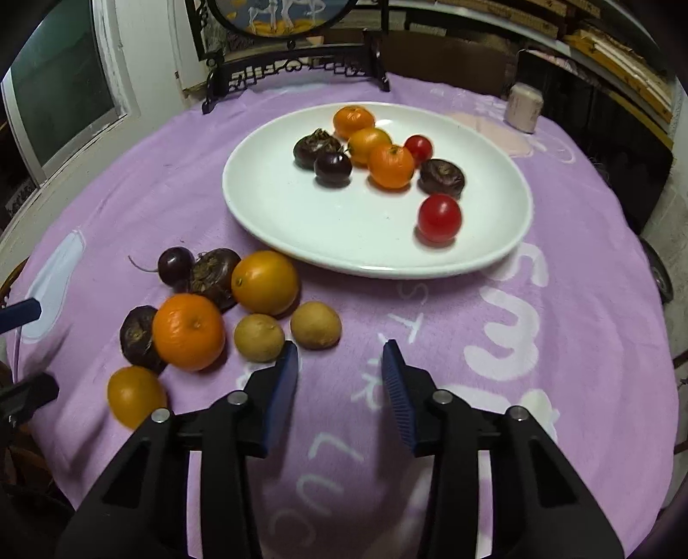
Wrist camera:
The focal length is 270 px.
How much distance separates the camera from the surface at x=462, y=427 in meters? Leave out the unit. 0.062
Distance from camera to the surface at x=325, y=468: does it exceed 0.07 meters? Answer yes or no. yes
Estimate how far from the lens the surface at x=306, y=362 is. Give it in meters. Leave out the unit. 0.134
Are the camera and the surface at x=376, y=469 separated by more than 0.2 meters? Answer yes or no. no
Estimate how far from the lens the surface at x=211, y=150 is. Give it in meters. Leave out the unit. 0.275
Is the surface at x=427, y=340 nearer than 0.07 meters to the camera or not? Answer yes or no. no
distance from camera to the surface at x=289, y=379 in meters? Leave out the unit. 0.107
